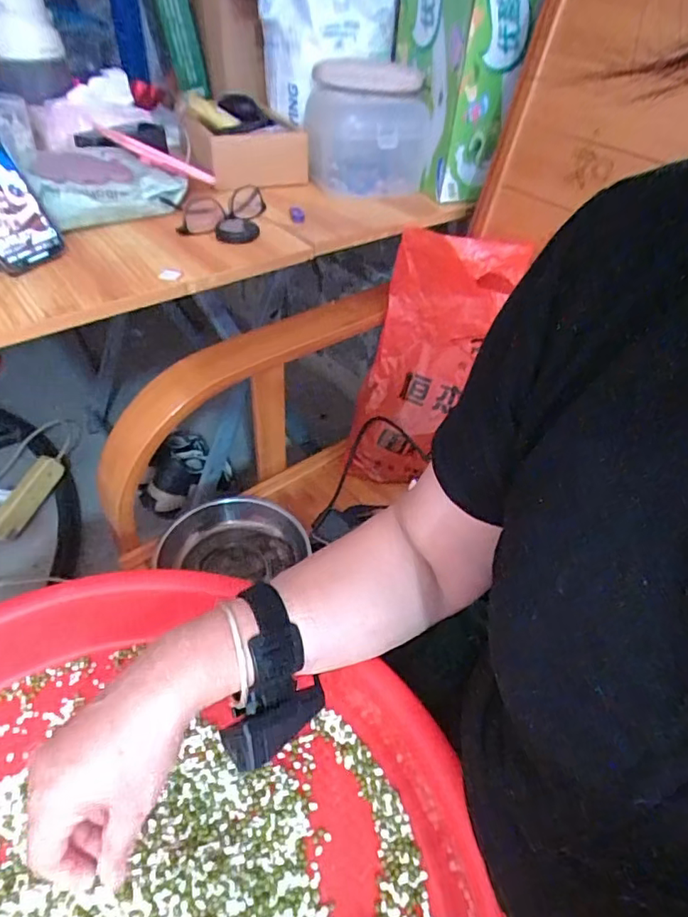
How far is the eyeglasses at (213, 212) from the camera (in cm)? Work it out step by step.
Opposite edges: (182, 217), (266, 205)
True size ~ 10.9 cm
Size in the image = sqrt((266 - 182)**2 + (217 - 205)**2) = 85 px
Focal length ~ 540 px
Distance from the camera = focal length * true size / size in the image = 540 * 10.9 / 85 = 69.2 cm
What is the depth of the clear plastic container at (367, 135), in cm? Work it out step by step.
Opposite edges: (368, 59), (368, 196)
True size ~ 19.7 cm
Size in the image = 196 - 59 = 137 px
Distance from the camera = focal length * true size / size in the image = 540 * 19.7 / 137 = 77.6 cm
